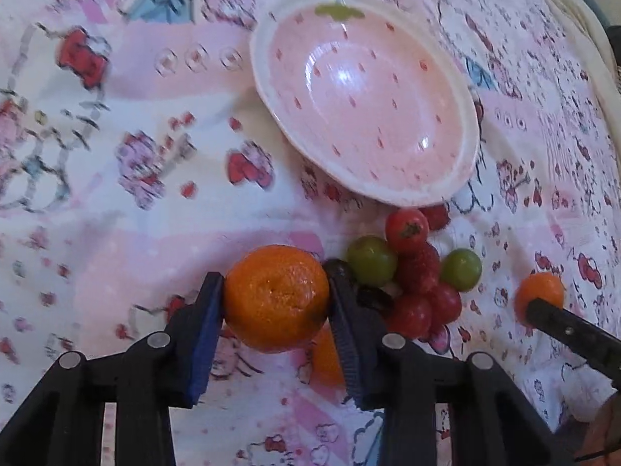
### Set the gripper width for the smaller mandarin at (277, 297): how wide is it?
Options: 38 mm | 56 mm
38 mm

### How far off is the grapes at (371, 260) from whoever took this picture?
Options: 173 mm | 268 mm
173 mm

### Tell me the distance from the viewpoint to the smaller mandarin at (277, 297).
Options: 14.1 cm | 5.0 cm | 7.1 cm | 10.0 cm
10.0 cm

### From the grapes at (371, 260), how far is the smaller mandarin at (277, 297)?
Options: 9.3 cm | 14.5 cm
9.3 cm

